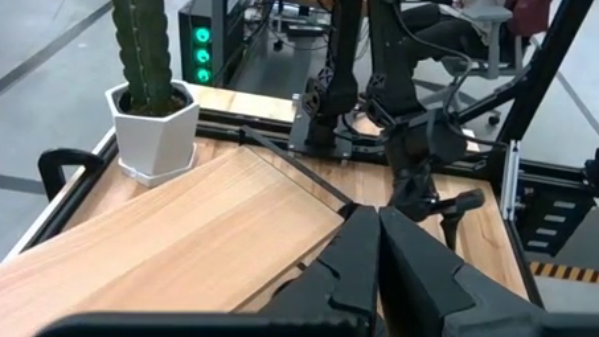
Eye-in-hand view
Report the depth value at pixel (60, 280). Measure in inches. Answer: 17.8 inches
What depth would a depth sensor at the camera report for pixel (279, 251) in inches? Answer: 19.9 inches
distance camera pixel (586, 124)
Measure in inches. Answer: 112.4 inches
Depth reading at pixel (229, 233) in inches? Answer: 20.5 inches
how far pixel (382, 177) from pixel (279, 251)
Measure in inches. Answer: 15.9 inches
